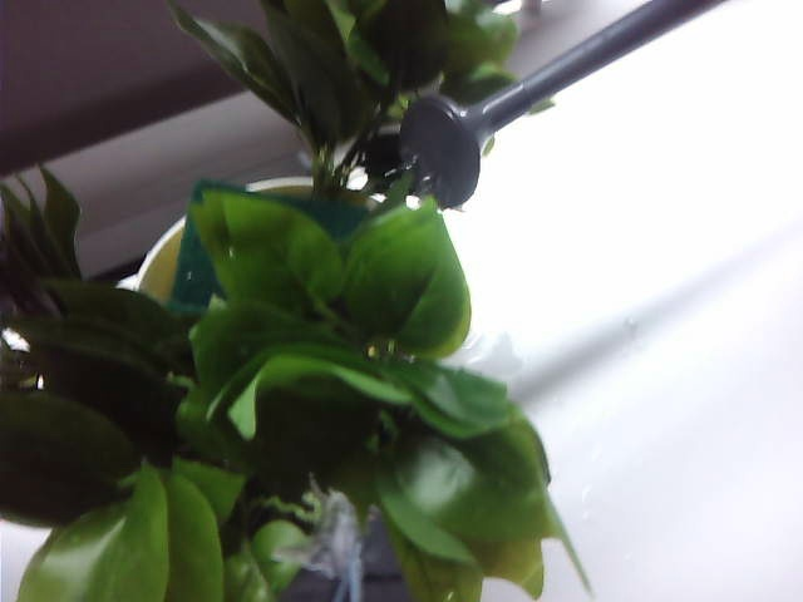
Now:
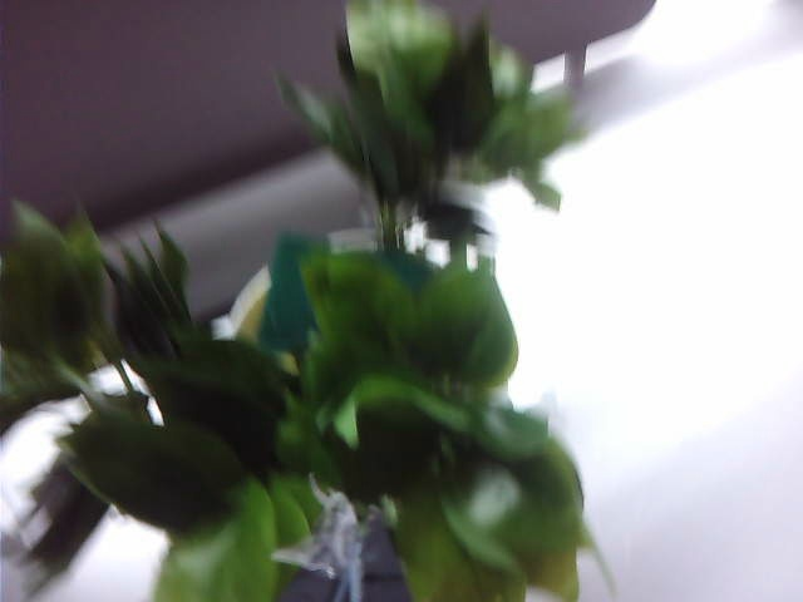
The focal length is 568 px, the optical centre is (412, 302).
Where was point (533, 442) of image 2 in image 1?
[489, 416]
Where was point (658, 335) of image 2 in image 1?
[619, 281]
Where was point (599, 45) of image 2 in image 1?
out of view
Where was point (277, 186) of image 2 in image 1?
[203, 127]
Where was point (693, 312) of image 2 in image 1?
[655, 256]
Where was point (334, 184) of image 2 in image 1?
[268, 125]
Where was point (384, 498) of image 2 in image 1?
[312, 490]
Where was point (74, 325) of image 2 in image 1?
out of view
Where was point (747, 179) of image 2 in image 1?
[710, 113]
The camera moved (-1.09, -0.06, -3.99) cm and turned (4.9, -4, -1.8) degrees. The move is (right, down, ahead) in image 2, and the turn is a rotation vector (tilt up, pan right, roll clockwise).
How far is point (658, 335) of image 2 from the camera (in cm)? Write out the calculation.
In image 1: (619, 281)
Lens distortion: small
With the camera's turn undone = (619, 281) rotated by (-4.9, 4, 1.8) degrees = (665, 337)
Parallax in x = 665 − 658 = 7 px, too small to triangulate
Depth ≈ 48.7 cm
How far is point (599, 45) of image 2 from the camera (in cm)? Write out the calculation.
In image 1: out of view, so can't triangulate
Depth ≈ 66.8 cm
